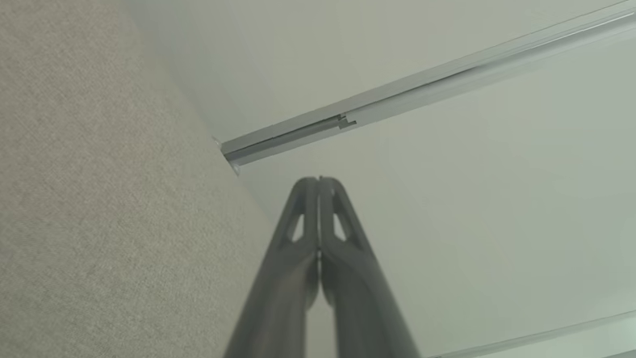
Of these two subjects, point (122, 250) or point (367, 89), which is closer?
point (122, 250)

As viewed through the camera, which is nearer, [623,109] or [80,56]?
[80,56]

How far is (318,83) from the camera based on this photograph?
0.679 m

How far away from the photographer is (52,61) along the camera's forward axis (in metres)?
0.232

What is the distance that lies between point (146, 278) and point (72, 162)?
8.5 centimetres

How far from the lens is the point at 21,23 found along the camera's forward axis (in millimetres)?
218

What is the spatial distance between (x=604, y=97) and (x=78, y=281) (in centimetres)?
86.3

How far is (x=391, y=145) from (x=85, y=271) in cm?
63.4

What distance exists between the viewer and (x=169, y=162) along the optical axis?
32.8cm

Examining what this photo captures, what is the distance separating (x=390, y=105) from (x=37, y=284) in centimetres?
61.1

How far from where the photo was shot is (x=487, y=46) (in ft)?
2.096

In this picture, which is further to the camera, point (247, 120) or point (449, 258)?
point (449, 258)

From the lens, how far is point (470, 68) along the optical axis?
2.204 ft

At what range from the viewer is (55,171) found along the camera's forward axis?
0.215 metres

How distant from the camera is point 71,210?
218mm

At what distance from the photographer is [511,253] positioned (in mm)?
1017

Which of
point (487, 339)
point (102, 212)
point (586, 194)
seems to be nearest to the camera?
point (102, 212)

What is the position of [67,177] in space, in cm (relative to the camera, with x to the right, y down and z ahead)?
(-13.9, -0.1, 22.1)

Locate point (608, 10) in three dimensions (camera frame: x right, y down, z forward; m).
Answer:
(0.471, -0.271, 0.604)

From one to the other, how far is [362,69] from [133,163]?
1.531ft

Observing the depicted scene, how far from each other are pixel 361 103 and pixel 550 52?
0.333 m

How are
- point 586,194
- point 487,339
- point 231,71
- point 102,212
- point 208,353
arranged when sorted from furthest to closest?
point 487,339, point 586,194, point 231,71, point 208,353, point 102,212

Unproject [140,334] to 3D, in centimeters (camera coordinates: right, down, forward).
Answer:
(-10.3, 9.0, 24.3)
